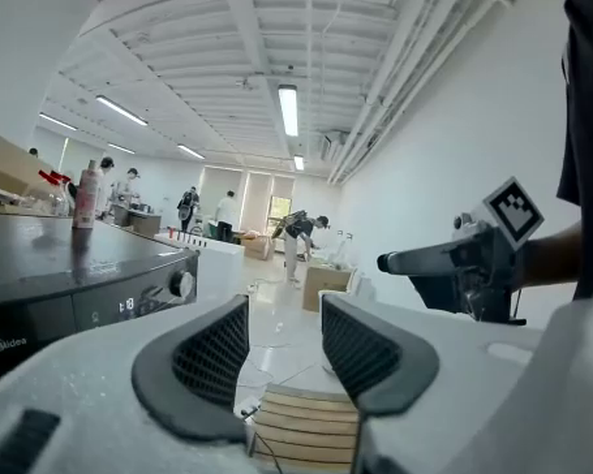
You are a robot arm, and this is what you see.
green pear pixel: no green pear visible
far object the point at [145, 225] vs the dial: point at [145, 225]
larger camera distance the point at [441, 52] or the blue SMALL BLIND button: can't see any blue SMALL BLIND button
